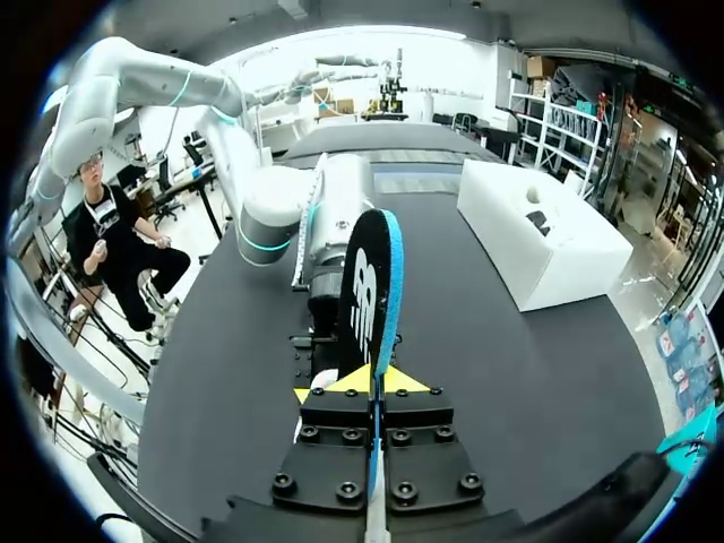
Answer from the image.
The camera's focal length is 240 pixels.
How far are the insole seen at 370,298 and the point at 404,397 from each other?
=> 5.0 cm
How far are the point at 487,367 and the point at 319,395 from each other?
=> 29.4 cm
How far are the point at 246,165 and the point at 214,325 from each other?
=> 30.3 cm
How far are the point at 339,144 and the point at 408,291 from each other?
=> 126.6 cm
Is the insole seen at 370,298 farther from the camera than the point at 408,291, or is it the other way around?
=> the point at 408,291
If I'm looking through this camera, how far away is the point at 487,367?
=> 29.9 cm
